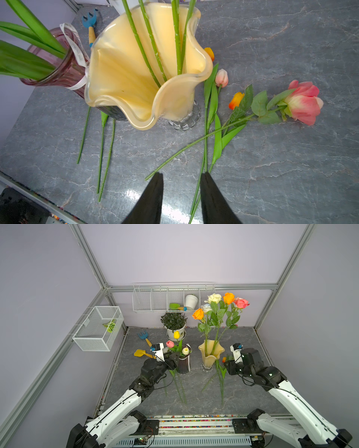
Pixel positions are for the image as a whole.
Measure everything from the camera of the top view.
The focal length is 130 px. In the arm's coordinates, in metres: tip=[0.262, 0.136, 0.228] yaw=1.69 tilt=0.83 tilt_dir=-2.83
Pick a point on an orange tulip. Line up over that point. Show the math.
Orange tulip: pixel (236, 100)
Going straight down, the gripper lands at: (199, 165)
Offset right in the picture ≈ 0.090 m
Offset up in the picture ≈ 0.133 m
Picture right, in the arm's axes = (cos(yaw), sin(yaw)) = (cos(1.69), sin(1.69)) = (-0.119, 0.993)
Picture up, in the arm's axes = (-sin(yaw), cos(yaw)) = (-0.993, -0.119)
Move = offset right × picture right + offset up × picture up = 0.090 × (-0.119, 0.993) + 0.133 × (-0.993, -0.119) = (-0.143, 0.074) m
New position = tip + move = (0.262, 0.136) + (-0.143, 0.074) = (0.119, 0.210) m
Distance to move = √((-0.143)² + 0.074²) = 0.161 m
Lined up before moving (within 0.02 m)? 0.161 ≥ 0.02, so no
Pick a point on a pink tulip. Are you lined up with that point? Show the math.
Pink tulip: pixel (221, 77)
Going straight down, the gripper lands at: (199, 165)
Offset right in the picture ≈ 0.064 m
Offset up in the picture ≈ 0.194 m
Picture right, in the arm's axes = (cos(yaw), sin(yaw)) = (cos(1.69), sin(1.69)) = (-0.119, 0.993)
Picture up, in the arm's axes = (-sin(yaw), cos(yaw)) = (-0.993, -0.119)
Move = offset right × picture right + offset up × picture up = 0.064 × (-0.119, 0.993) + 0.194 × (-0.993, -0.119) = (-0.200, 0.040) m
New position = tip + move = (0.262, 0.136) + (-0.200, 0.040) = (0.062, 0.176) m
Distance to move = √((-0.200)² + 0.040²) = 0.204 m
Lined up (within 0.02 m)? 0.204 ≥ 0.02, so no
